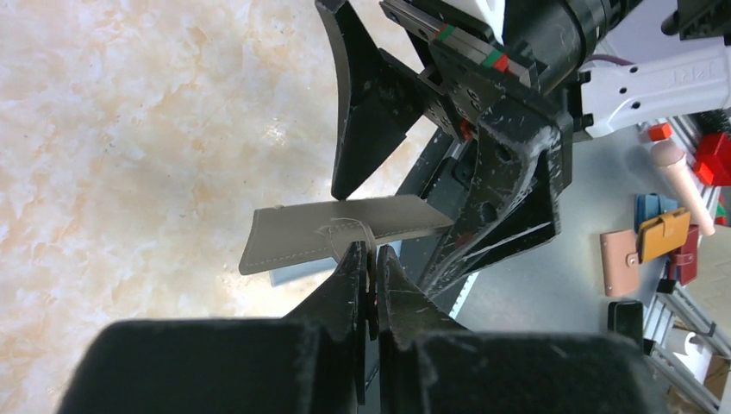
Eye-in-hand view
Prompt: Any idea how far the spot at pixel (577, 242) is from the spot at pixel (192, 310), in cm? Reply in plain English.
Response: distance from the spot at pixel (577, 242) to the spot at pixel (192, 310) is roughly 57.3 centimeters

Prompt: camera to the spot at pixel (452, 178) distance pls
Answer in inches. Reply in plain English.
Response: In camera coordinates, the spot at pixel (452, 178) has a depth of 20.1 inches.

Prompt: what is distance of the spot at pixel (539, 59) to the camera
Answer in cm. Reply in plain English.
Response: Looking through the camera, the spot at pixel (539, 59) is about 15.4 centimeters away.

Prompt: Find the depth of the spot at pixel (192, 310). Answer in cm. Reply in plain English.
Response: The spot at pixel (192, 310) sits 36.7 centimeters from the camera.

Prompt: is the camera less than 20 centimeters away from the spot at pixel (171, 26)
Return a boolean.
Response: False

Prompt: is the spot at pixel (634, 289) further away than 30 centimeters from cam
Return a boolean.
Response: True

